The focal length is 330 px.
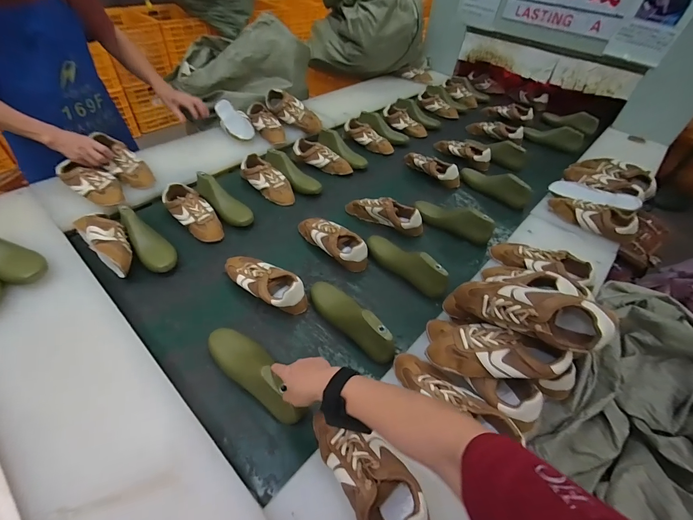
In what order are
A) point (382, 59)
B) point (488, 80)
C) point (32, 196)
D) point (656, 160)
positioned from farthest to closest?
point (488, 80)
point (382, 59)
point (656, 160)
point (32, 196)

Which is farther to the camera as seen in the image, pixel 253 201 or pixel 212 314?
pixel 253 201

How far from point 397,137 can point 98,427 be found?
134.3 centimetres

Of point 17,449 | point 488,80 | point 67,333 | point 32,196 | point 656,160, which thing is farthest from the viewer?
point 488,80

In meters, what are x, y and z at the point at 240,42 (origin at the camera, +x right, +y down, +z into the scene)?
(-0.424, -0.870, 1.307)

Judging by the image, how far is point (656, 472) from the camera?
1.883ft

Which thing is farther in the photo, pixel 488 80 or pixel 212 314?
pixel 488 80

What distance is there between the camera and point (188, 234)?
0.92 m

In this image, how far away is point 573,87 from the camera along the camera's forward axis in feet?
5.27

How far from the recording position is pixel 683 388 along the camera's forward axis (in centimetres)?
65.5

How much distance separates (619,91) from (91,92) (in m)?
2.10

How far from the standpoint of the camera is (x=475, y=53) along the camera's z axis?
1.81 metres

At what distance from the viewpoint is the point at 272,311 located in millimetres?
764

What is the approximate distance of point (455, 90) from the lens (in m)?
1.73

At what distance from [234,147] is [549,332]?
1.08 meters

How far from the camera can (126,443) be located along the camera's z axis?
1.715ft

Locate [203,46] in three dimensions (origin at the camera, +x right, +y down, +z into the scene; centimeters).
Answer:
(-69.7, -103.8, 158.6)

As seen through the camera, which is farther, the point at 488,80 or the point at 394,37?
the point at 488,80

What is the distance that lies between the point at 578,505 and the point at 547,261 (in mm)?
689

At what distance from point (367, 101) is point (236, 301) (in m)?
1.22

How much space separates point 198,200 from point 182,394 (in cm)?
56.2

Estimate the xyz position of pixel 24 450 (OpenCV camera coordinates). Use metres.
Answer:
(-0.482, 0.285, 0.488)

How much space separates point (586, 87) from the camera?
156.7 centimetres
